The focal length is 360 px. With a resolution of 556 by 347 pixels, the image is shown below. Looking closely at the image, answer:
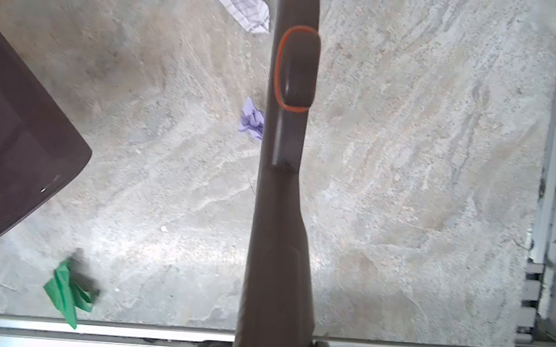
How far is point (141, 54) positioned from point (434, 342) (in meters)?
0.407

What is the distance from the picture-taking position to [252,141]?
0.369m

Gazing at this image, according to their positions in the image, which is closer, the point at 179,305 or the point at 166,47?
the point at 166,47

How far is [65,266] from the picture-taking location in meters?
0.365

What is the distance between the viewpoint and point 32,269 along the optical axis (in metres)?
0.380

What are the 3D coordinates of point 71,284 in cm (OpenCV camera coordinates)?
(-21.3, 10.6, 36.8)

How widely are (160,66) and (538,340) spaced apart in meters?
0.504

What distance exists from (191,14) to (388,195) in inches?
10.27

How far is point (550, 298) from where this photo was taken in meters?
0.455

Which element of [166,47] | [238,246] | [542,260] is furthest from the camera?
[542,260]

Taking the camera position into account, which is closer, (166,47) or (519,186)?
(166,47)

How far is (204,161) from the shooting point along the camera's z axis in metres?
0.370

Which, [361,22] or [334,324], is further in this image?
[334,324]

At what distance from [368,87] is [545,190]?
218 mm

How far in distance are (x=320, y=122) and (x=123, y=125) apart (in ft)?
0.658

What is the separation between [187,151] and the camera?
367 mm

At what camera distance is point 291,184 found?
0.125 metres

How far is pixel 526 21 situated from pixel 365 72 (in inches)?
6.27

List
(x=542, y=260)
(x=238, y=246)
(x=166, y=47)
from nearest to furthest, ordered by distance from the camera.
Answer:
(x=166, y=47)
(x=238, y=246)
(x=542, y=260)

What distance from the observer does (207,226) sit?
38.0 centimetres

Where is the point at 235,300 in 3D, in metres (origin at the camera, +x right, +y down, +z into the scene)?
(-0.047, 0.127, 0.394)

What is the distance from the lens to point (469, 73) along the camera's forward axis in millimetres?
366

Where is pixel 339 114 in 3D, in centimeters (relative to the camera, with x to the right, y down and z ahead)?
(6.0, -5.5, 36.7)
